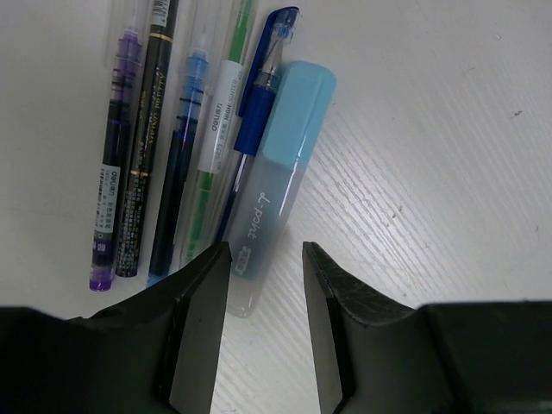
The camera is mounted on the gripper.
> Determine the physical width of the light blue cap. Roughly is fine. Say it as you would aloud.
Two centimetres.
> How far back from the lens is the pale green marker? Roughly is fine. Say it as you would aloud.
Fifteen centimetres.
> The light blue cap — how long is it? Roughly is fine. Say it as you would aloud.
Five centimetres.
